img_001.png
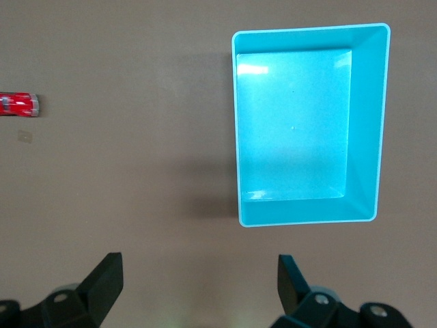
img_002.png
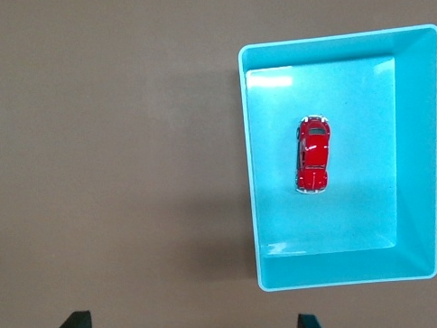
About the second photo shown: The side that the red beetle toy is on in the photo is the right.
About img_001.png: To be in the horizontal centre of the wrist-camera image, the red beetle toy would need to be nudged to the right.
